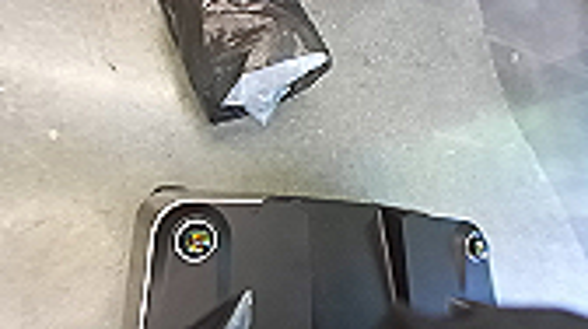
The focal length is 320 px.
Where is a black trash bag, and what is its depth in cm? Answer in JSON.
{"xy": [257, 57], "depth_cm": 57.0}
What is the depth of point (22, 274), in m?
0.583
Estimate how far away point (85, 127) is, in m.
0.645
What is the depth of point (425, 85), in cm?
107.5
